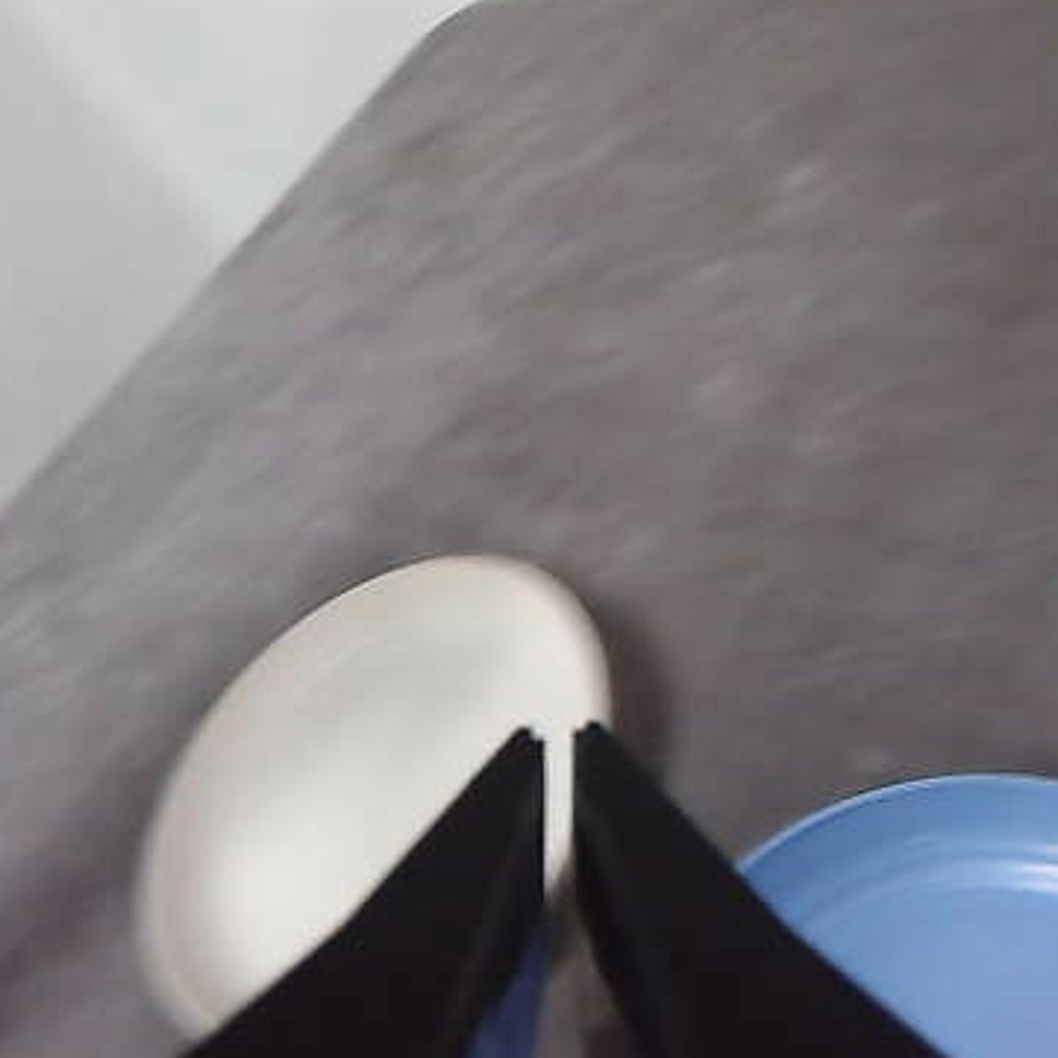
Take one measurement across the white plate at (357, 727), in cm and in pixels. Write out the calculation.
Physical size ≈ 19.8 cm
Edges: (142, 868), (605, 671)
Size in pixels = sqrt((605 - 142)^2 + (868 - 671)^2) = 503 px
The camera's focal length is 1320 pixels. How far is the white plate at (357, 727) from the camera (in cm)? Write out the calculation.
Distance from the camera = focal length * physical size / size in pixels = 1320 * 19.8 / 503 = 52.0 cm
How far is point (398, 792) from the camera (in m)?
0.504
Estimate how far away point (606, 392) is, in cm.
60.6
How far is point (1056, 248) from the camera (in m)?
0.525
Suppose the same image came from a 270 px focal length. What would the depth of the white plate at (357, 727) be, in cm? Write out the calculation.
Distance from the camera = focal length * physical size / size in pixels = 270 * 19.8 / 503 = 10.6 cm
